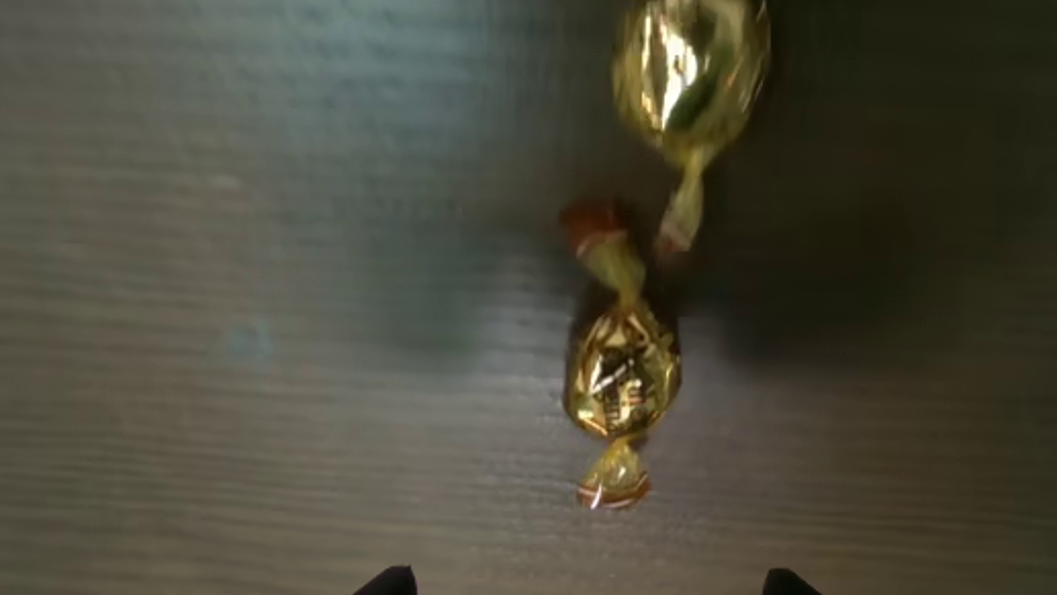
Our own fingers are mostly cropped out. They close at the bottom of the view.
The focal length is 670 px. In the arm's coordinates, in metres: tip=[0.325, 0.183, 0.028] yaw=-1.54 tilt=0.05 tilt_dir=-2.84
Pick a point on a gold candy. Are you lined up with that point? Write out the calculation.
Gold candy: at (624, 379)
Where the gripper would land: (597, 451)
Error right in the image ≈ 0.005 m
Error up in the image ≈ 0.017 m
Image right, in the arm's axes = (cos(yaw), sin(yaw)) = (cos(-1.54), sin(-1.54)) = (0.031, -1.000)
Image up, in the arm's axes = (-sin(yaw), cos(yaw)) = (1.000, 0.031)
Move = error right × image right + error up × image up = 0.005 × (0.031, -1.000) + 0.017 × (1.000, 0.031) = (0.017, -0.004) m
Target = tip + move = (0.325, 0.183) + (0.017, -0.004) = (0.342, 0.179) m
Length of the move = √(0.017² + (-0.004)²) = 0.017 m
Lined up (within 0.02 m)? 0.017 < 0.02, so yes
